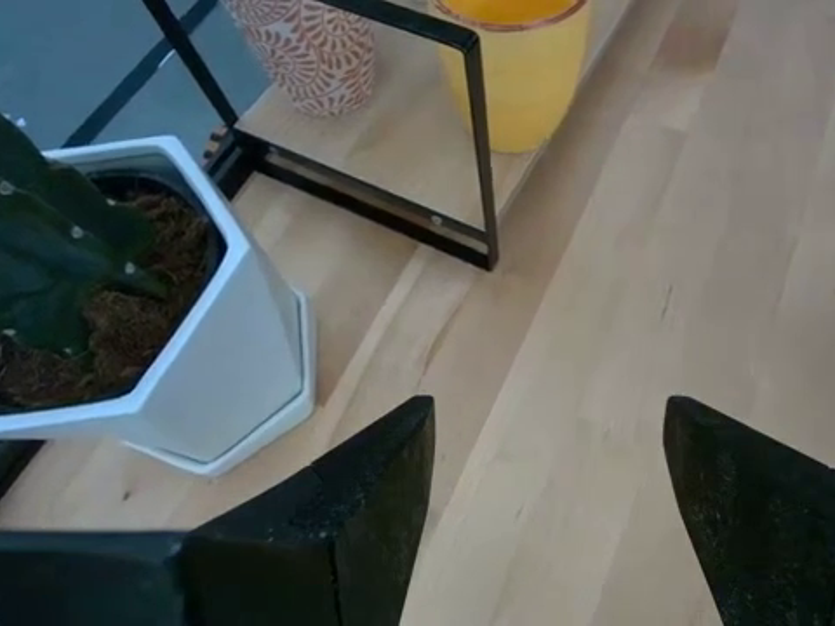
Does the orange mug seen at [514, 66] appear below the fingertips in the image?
no

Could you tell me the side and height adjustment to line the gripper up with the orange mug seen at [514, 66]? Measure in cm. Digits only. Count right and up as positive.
(-0.1, 7.9)

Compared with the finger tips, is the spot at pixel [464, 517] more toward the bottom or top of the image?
bottom

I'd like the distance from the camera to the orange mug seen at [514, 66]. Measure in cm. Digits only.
28.9

